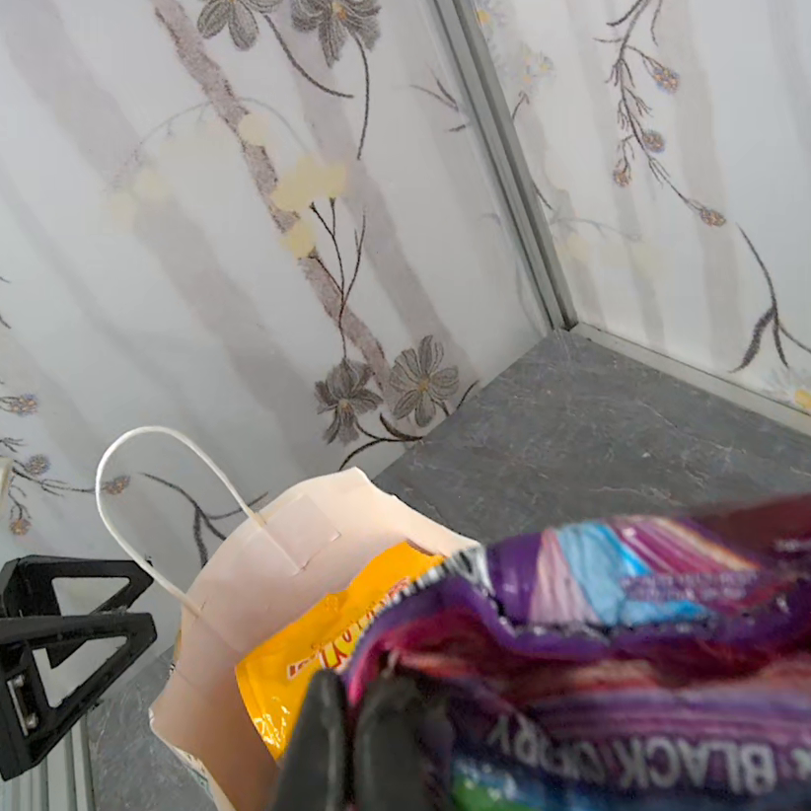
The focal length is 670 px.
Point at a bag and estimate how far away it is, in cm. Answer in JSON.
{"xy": [300, 546], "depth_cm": 44.8}
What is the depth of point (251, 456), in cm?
78.6
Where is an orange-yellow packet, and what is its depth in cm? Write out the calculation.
Position in the image: (314, 644)
Edge pixels: (252, 719), (393, 545)
Span in the image = √((393 - 252)² + (719 - 545)²) = 224 px
Physical span ≈ 13.5 cm
Distance from the camera = focal length × physical span / span in the image = 670 × 13.5 / 224 = 40.4 cm
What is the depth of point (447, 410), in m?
0.89
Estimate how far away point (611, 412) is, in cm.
72.0
